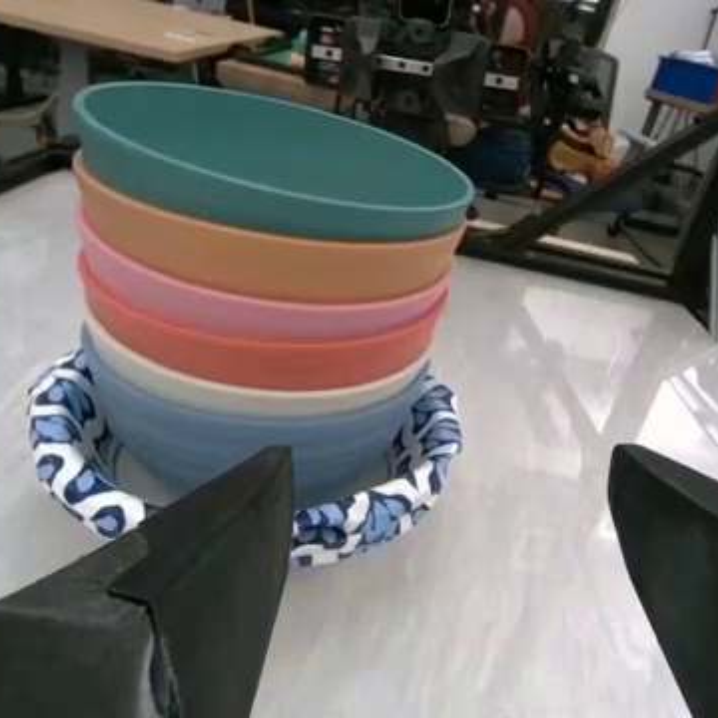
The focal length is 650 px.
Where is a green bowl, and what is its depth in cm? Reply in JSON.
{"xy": [234, 158], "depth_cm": 28.4}
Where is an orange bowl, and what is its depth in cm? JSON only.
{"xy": [224, 258], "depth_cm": 19.2}
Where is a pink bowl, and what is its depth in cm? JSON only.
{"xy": [198, 308], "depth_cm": 19.9}
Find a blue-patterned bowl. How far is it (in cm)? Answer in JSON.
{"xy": [358, 521], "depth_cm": 23.1}
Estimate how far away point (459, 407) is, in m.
0.449
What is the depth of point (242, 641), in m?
0.081
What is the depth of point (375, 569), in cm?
29.3
